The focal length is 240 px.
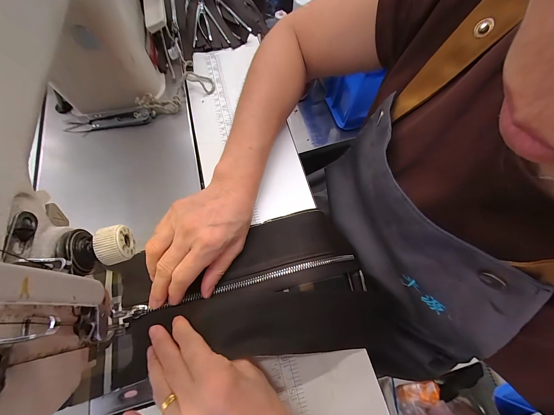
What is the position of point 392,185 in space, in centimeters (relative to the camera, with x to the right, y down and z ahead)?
(8.6, -1.6, 17.6)

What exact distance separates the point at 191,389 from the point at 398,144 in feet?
0.799

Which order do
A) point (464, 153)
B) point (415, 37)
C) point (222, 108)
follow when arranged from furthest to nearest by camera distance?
1. point (222, 108)
2. point (415, 37)
3. point (464, 153)

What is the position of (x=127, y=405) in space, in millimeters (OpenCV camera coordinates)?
(-124, 165, 197)

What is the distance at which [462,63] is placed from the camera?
6.81 inches

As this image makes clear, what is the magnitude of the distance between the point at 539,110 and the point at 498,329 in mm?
162

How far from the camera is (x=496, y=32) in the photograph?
0.158m

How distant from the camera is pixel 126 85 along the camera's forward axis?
0.282m

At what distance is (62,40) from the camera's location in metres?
0.226

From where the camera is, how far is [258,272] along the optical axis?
23.7cm

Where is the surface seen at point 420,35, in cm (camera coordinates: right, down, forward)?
(12.0, -14.4, 19.7)

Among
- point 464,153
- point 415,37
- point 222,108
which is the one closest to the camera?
point 464,153

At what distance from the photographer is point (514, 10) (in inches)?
5.86

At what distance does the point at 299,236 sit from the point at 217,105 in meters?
0.213

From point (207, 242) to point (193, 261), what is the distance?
19 mm

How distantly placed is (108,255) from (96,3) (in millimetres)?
264

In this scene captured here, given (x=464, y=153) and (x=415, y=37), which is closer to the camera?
(x=464, y=153)

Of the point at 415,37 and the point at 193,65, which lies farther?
the point at 193,65

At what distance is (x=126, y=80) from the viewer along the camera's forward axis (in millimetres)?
278

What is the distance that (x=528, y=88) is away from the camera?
2.56 inches

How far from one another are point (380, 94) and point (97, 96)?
32.5cm

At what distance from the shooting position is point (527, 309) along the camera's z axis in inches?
5.59

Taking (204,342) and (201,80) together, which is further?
(201,80)
